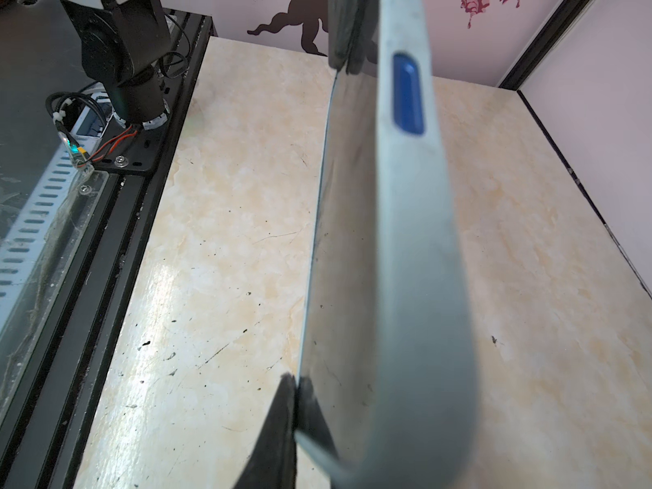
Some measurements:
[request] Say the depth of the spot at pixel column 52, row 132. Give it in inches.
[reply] Somewhere near 13.0 inches.
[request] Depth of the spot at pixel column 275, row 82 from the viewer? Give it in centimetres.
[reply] Close to 48.4 centimetres.
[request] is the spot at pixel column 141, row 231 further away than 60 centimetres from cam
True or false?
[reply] False.
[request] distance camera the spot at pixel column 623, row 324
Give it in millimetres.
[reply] Depth: 401 millimetres.
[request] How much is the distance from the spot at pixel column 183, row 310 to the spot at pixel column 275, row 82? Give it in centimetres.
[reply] Around 40.2 centimetres, point to point.
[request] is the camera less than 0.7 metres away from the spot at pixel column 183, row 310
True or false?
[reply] True.
